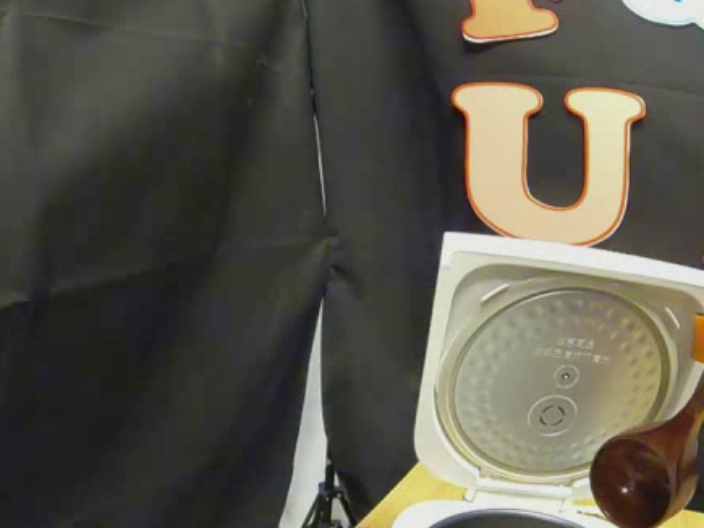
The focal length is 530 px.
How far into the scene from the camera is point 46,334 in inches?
20.58

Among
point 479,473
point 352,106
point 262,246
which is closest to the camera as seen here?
point 479,473

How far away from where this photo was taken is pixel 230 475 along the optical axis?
943mm

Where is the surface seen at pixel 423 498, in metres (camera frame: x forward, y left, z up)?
(0.678, -0.119, -0.375)

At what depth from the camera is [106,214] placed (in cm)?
59.5

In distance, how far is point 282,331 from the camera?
38.24 inches

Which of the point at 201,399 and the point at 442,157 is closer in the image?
the point at 201,399

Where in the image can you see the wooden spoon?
(659, 449)

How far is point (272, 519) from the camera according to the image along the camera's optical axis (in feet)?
3.998

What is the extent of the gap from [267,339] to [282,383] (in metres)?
0.156

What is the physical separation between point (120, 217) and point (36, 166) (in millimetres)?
149

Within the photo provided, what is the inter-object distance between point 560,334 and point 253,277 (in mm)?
624

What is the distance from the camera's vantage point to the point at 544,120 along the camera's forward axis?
0.839 meters

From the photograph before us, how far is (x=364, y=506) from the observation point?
1.137 meters

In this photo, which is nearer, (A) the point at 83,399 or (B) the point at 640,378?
(B) the point at 640,378

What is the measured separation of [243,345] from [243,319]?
2.10 inches

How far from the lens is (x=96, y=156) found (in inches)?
22.39

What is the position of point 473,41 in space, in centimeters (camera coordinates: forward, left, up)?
(90.2, -25.4, 48.5)
